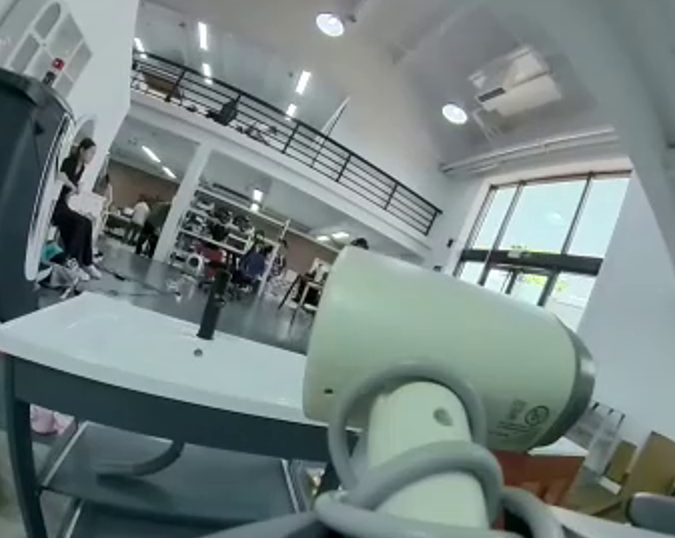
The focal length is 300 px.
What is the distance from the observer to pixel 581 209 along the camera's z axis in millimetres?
4145

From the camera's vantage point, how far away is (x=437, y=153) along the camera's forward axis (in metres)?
7.610

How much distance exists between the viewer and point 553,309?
385.7cm

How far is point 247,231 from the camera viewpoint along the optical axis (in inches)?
248.37

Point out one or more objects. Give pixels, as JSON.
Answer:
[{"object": "dryer", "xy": [437, 355]}]

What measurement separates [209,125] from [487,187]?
5.772 meters

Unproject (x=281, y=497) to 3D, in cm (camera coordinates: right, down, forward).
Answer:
(-19.7, 61.2, 71.1)

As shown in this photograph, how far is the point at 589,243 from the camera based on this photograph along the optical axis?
3.767 m

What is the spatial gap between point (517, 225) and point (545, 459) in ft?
18.237

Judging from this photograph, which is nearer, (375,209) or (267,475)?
(267,475)

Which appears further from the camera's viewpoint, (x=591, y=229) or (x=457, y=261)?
(x=457, y=261)

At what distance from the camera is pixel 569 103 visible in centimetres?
431.2

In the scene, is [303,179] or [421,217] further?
[421,217]

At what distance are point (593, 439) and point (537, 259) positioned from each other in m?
3.368

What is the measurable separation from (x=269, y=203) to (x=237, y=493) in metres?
7.536

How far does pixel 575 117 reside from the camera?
169.64 inches

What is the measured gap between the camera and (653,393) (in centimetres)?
187.3

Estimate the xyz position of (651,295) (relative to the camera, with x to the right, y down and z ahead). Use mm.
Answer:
(3579, 27, 2361)
